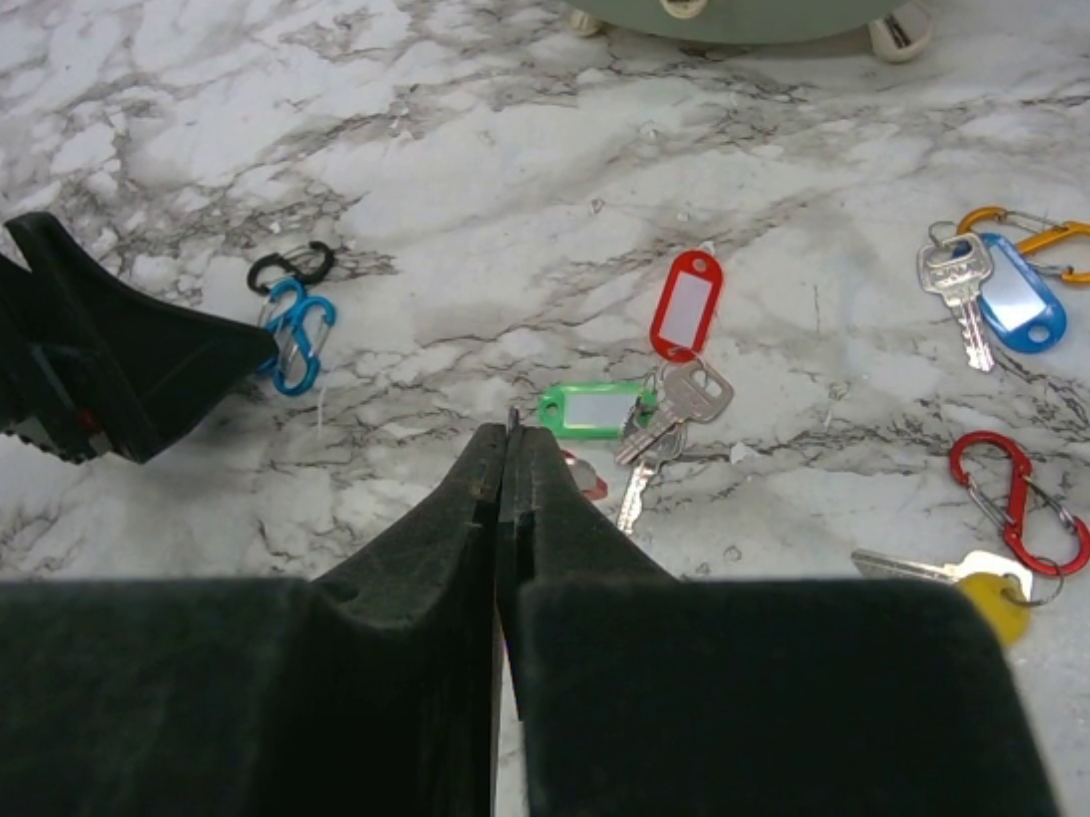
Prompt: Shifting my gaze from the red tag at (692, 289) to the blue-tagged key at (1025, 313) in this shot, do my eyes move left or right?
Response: right

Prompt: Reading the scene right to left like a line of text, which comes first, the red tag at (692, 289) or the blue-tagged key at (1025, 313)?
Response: the blue-tagged key

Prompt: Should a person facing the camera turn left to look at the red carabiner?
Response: yes

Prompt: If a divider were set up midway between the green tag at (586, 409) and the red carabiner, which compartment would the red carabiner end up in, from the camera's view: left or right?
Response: right

